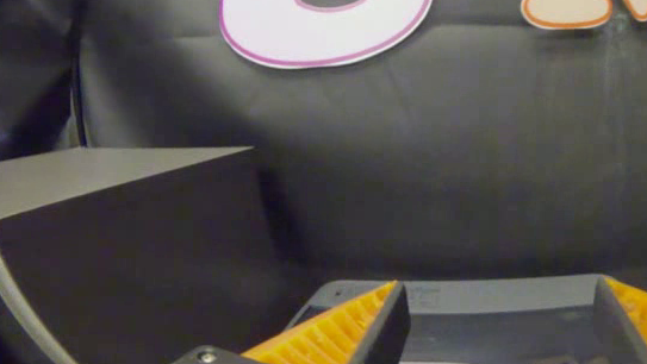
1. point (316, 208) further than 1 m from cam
No.
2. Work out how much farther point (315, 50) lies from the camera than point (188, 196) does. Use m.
Point (315, 50) is more remote from the camera than point (188, 196) by 0.086 m.
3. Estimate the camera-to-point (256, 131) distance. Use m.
From the viewpoint of this photo, point (256, 131) is 0.445 m away.
